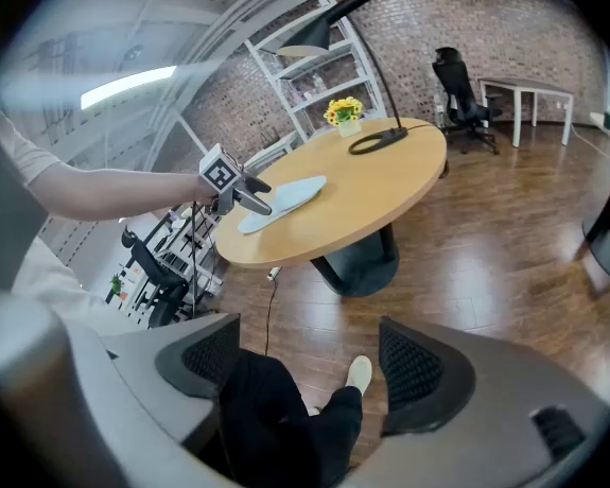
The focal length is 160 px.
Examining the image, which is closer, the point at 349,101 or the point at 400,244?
the point at 349,101

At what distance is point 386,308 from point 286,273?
947mm

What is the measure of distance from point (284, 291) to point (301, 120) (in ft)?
9.14

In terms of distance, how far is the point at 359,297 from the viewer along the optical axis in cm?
103.9

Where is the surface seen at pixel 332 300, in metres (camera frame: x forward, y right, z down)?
(1.126, 0.200, 0.419)

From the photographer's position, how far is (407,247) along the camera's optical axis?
1078mm

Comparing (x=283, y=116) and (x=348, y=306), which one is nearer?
(x=348, y=306)

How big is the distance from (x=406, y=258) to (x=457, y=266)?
14.13 inches

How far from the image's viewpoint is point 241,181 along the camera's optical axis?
358 mm

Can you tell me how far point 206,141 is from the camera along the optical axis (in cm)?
322.4

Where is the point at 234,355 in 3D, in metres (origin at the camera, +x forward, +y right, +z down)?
(0.077, -0.040, 0.064)

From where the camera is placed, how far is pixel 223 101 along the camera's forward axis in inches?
95.60

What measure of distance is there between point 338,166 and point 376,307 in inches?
34.50

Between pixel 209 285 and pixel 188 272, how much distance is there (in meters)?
1.26

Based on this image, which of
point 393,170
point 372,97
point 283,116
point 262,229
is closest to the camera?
point 393,170

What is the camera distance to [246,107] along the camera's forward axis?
97.62 inches

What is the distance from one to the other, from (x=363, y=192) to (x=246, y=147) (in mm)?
3751

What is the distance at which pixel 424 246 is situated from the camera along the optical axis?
1.01 meters

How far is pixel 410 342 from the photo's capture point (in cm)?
5.6

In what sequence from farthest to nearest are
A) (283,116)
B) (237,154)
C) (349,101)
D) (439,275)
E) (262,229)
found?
1. (237,154)
2. (283,116)
3. (439,275)
4. (349,101)
5. (262,229)

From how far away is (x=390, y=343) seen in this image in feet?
0.23

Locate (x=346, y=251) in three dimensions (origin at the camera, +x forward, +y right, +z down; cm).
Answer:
(130.3, 34.5, 6.7)

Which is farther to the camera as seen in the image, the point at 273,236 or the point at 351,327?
the point at 351,327
